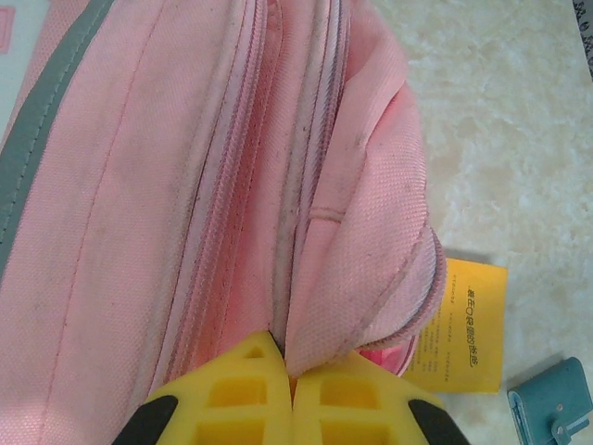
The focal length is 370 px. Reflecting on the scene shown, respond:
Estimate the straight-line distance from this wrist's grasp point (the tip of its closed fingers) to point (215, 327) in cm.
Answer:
2.8

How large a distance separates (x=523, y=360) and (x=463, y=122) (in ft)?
0.980

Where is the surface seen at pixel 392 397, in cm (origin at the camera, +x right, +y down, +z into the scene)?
(1.8, 3.1, 6.5)

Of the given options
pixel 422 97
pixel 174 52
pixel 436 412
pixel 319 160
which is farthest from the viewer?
pixel 422 97

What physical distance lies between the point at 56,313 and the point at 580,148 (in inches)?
25.28

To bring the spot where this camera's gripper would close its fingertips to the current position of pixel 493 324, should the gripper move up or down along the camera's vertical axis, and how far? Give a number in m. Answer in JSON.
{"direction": "down", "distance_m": 0.078}

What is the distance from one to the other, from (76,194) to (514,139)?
1.706 ft

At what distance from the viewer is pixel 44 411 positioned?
0.109 meters

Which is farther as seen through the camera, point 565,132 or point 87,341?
point 565,132

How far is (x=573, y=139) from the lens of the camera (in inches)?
20.06

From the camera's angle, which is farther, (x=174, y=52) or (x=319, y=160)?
(x=174, y=52)

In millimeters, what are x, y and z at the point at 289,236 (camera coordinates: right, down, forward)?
(0, 3, 94)

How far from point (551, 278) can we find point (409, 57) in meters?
0.335

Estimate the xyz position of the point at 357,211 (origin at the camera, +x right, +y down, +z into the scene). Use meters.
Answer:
(0.015, -0.003, 0.081)

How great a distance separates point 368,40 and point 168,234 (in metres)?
0.080

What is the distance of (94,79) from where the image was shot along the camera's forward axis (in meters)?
0.129

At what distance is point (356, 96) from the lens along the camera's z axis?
0.094m

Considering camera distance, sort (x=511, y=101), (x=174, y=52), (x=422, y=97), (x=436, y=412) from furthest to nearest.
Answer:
(x=511, y=101) > (x=422, y=97) > (x=174, y=52) > (x=436, y=412)

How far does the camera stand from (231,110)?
0.113 meters

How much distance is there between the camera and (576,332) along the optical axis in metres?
0.468

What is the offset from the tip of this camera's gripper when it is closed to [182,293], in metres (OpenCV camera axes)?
(-0.032, -0.015, 0.012)

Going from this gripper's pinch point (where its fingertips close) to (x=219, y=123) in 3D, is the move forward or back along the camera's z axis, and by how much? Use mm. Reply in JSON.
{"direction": "forward", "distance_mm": 19}

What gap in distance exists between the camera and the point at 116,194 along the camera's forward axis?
0.118 meters

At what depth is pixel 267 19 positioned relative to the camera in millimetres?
120

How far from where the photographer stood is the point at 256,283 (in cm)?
10.2
